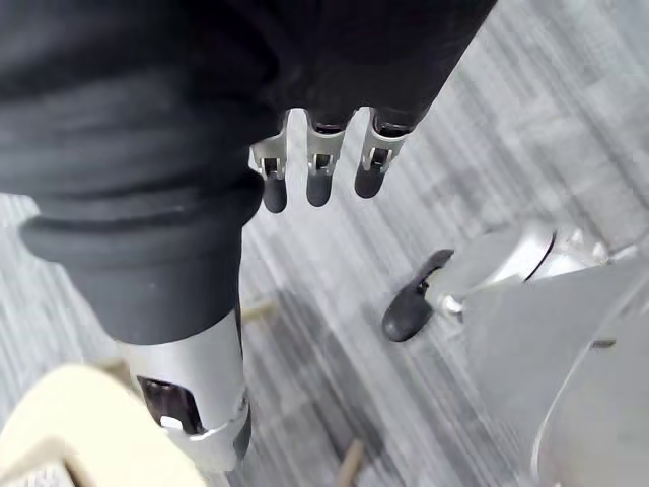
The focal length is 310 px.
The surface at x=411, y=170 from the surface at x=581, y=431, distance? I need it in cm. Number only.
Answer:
50.5
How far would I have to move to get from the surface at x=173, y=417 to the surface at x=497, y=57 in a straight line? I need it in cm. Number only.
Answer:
72.2
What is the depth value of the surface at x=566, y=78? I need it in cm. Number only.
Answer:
52.2
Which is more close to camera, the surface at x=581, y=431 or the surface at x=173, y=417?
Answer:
surface at x=173, y=417
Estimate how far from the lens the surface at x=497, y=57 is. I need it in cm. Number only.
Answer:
55.2
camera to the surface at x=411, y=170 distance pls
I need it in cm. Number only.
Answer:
58.7
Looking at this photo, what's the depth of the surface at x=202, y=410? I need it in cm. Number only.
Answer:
7.2
